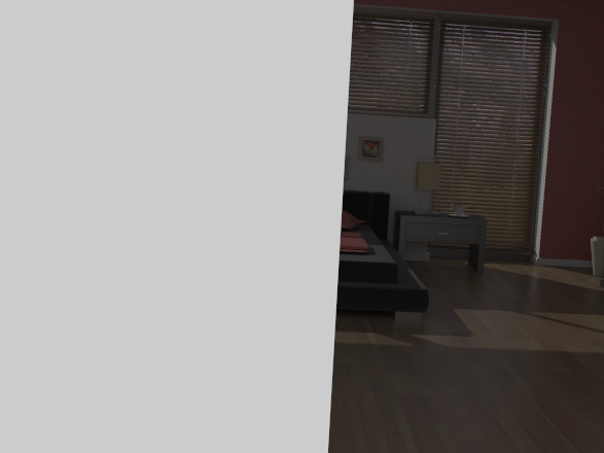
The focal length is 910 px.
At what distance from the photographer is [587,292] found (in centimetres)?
649

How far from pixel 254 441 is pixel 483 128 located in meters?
6.80

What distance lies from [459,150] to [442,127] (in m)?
0.25

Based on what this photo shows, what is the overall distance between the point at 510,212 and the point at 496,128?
0.75 m

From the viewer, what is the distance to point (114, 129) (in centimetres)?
130

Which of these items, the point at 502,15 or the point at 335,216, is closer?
the point at 335,216

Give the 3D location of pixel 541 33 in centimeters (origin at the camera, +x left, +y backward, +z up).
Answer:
(-207, -776, 167)

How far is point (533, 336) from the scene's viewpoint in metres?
4.99

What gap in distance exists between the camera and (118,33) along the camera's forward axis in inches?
50.5

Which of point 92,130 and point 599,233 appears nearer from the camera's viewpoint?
point 92,130

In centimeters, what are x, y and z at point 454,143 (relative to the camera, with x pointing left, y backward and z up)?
(-132, -785, 72)

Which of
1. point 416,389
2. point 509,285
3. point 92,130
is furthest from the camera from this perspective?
point 509,285

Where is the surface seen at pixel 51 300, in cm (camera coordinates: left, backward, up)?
(35, -132, -10)

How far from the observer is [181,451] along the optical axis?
135 cm

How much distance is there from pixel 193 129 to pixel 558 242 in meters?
6.92

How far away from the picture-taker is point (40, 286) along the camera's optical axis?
132cm

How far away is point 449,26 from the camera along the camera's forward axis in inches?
305

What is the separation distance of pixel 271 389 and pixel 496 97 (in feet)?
22.4

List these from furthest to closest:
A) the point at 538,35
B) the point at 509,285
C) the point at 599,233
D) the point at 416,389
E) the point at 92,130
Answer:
the point at 538,35 → the point at 599,233 → the point at 509,285 → the point at 416,389 → the point at 92,130

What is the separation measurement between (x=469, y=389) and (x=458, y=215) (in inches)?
141

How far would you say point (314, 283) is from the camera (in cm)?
132

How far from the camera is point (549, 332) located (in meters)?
5.11

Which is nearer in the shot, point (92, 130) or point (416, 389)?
point (92, 130)
